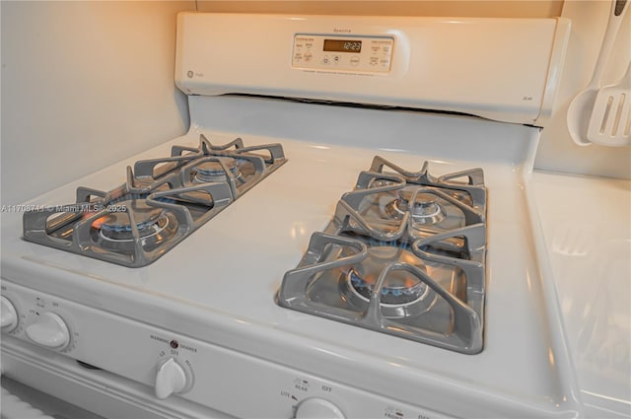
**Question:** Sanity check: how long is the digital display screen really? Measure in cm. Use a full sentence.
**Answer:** The maximum extent of the digital display screen is roughly 6.8cm.

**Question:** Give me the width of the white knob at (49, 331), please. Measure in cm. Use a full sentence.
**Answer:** For the white knob at (49, 331), the width is 5.4cm.

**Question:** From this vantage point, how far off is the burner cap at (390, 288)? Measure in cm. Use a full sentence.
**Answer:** The picture puts the burner cap at (390, 288) at a depth of 70.8cm.

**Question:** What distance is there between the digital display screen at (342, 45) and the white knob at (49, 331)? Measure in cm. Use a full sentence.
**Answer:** The digital display screen at (342, 45) and the white knob at (49, 331) are 69.4cm apart.

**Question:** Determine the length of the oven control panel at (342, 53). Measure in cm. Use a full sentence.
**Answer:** End to end, the oven control panel at (342, 53) spans about 18.3cm.

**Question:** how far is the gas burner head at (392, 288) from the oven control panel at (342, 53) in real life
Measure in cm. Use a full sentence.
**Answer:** The Euclidean distance from the oven control panel at (342, 53) to the gas burner head at (392, 288) measures 56.2cm.

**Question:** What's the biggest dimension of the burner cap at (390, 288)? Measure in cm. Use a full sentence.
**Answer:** Tip to tip, the burner cap at (390, 288) measures about 9.0cm.

